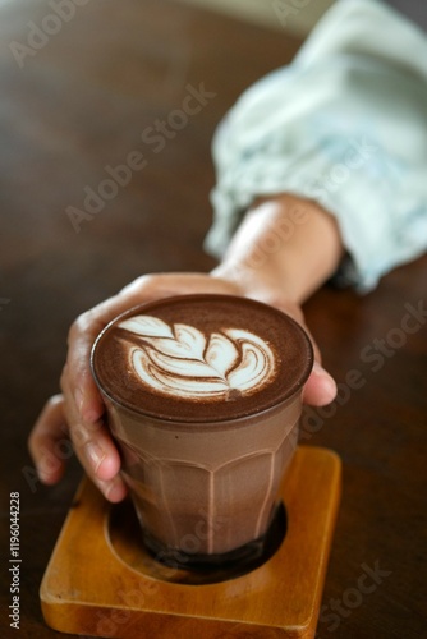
Could a parallel gripper set to 4.1 cm close around the brown beverage?
Answer:
No.
Quick one: depth of the brown beverage?
Answer:
56.3 cm.
